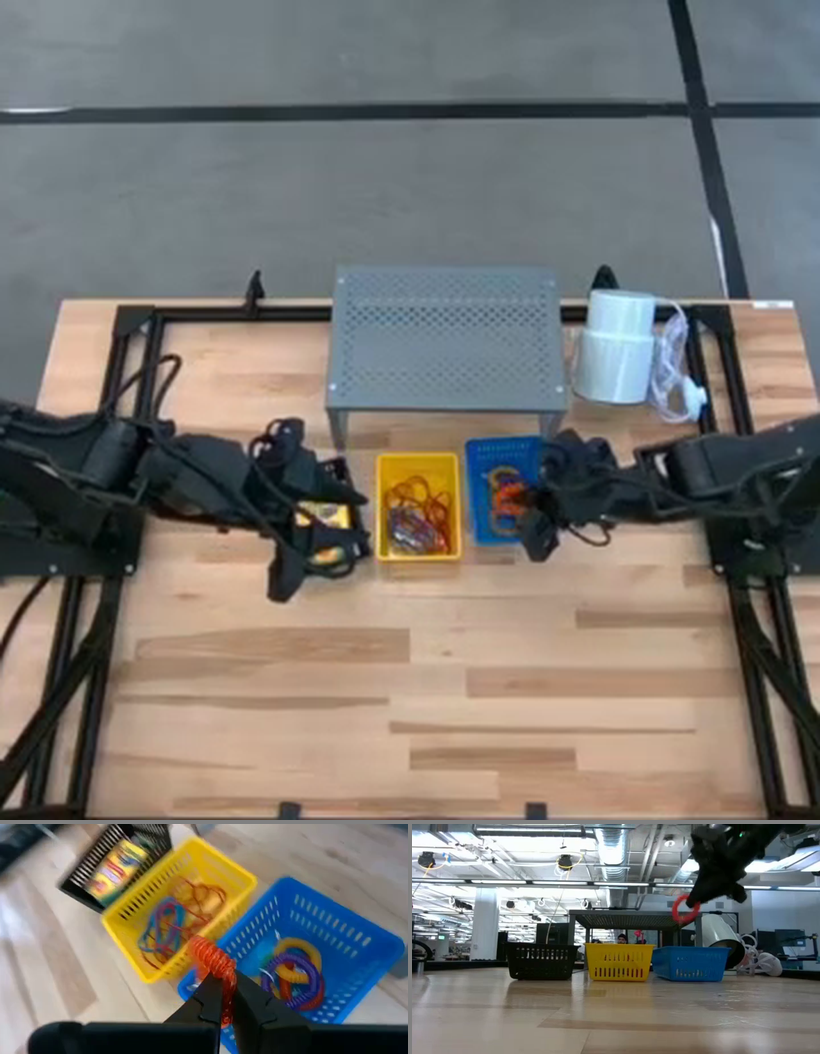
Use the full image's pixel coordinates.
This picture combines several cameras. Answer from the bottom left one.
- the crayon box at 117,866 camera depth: 32.1 cm
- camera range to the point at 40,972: 33.6 cm
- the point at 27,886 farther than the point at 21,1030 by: 12.7 cm
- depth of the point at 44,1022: 29.8 cm
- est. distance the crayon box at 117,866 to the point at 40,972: 20.2 cm
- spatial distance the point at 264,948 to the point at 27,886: 46.9 cm
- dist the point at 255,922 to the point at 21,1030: 35.0 cm
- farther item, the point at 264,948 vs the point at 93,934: the point at 93,934
